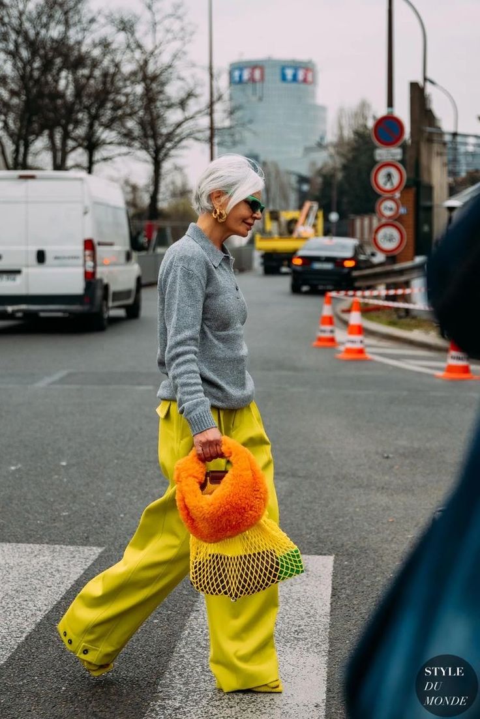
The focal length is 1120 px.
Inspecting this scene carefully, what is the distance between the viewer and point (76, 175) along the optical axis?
15.8m

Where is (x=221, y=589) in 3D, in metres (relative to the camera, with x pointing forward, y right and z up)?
(3.24, -0.05, -0.66)

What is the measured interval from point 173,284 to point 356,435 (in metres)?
5.02

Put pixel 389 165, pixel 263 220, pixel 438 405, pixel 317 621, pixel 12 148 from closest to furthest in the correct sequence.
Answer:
pixel 317 621, pixel 438 405, pixel 389 165, pixel 12 148, pixel 263 220

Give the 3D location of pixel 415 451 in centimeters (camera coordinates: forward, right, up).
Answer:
(759, 118, -62)

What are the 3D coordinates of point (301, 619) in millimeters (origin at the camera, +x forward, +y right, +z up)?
(4199, 230, -972)

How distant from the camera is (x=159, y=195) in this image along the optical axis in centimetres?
4684

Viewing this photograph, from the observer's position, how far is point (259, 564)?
3270mm

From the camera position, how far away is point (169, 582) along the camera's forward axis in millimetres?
3551

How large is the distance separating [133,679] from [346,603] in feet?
3.43

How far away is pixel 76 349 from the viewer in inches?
548

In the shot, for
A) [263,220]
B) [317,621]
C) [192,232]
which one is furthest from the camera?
[263,220]

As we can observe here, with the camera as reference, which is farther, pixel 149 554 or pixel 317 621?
pixel 317 621

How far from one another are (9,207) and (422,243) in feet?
36.6

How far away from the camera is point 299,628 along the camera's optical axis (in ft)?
13.4

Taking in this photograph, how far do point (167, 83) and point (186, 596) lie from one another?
112 feet

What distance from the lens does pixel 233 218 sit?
343 centimetres

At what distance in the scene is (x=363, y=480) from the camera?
21.9 feet

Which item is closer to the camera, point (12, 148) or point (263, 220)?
point (12, 148)

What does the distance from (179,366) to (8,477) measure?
11.9ft

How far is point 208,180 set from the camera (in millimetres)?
3393

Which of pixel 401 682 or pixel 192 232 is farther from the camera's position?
pixel 192 232

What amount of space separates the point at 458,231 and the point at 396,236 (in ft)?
59.6
